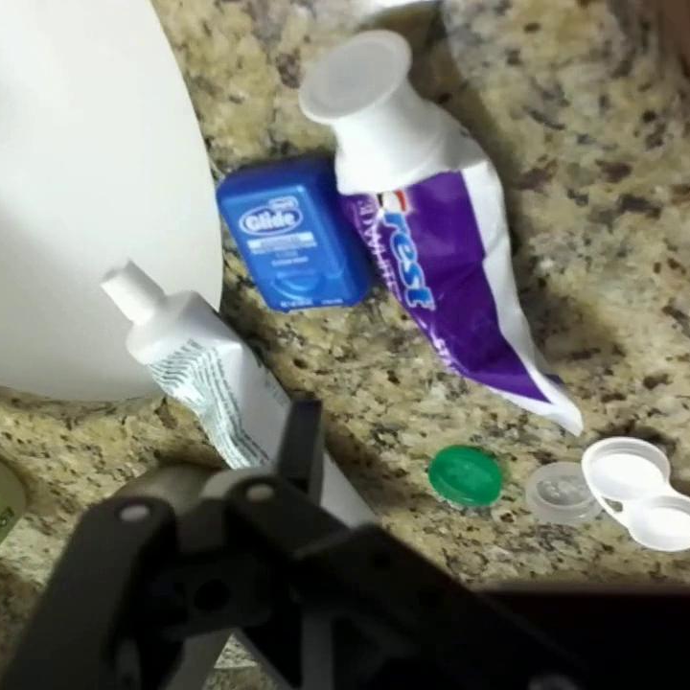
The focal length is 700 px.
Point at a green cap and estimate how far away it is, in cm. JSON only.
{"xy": [466, 477], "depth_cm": 30.9}
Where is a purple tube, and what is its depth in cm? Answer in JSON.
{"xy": [448, 267], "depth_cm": 21.4}
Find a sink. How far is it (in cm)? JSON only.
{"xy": [16, 240], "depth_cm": 32.1}
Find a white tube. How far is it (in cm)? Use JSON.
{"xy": [212, 370], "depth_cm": 27.4}
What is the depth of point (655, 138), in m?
0.19
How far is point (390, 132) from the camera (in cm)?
18.2
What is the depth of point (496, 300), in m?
0.22
